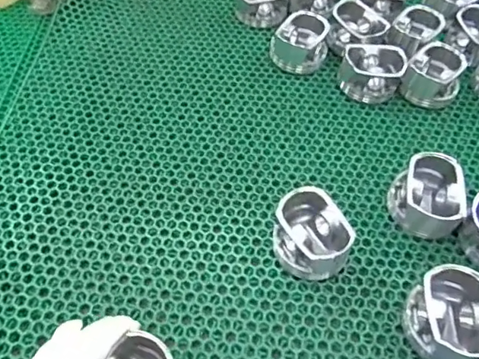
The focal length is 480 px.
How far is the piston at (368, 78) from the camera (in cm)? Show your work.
Edges: (337, 73), (404, 73)
True size: about 8.6 cm
Size in pixels = 404 - 337 = 67 px
Depth = focal length * true size / size in pixels = 480 * 8.6 / 67 = 61.6 cm
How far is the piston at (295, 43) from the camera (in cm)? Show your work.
Edges: (301, 10), (301, 75)
True size: about 8.7 cm
Size in pixels = 75 - 10 = 65 px
Depth = focal length * true size / size in pixels = 480 * 8.7 / 65 = 64.2 cm
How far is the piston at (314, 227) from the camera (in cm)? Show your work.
Edges: (313, 186), (313, 280)
True size: about 9.2 cm
Size in pixels = 280 - 186 = 94 px
Depth = focal length * true size / size in pixels = 480 * 9.2 / 94 = 47.0 cm
